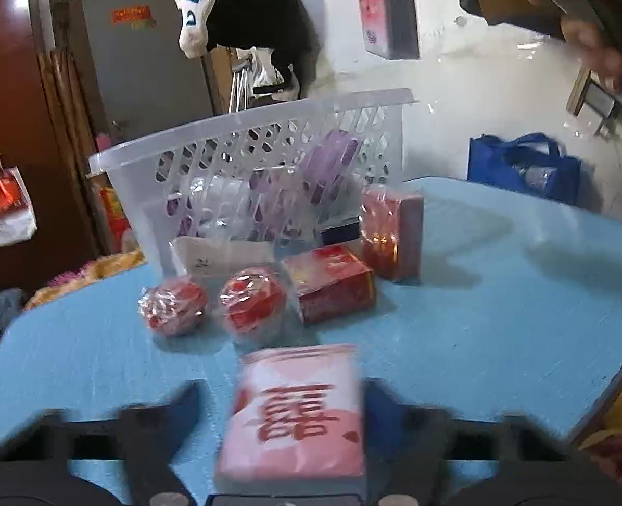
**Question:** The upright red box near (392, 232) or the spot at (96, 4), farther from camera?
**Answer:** That's the spot at (96, 4).

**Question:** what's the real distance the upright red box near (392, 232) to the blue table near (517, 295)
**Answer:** Approximately 91 mm.

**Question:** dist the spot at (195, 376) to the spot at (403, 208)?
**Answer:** The distance is about 161 mm.

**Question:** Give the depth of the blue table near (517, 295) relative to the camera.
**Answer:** I'd say 221 mm.

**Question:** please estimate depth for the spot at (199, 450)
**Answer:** Looks like 150 mm.

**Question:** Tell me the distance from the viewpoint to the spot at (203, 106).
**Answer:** Somewhere near 2590 mm.

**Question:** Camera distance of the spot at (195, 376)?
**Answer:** Somewhere near 203 mm.

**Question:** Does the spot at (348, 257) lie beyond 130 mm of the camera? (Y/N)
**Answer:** Y

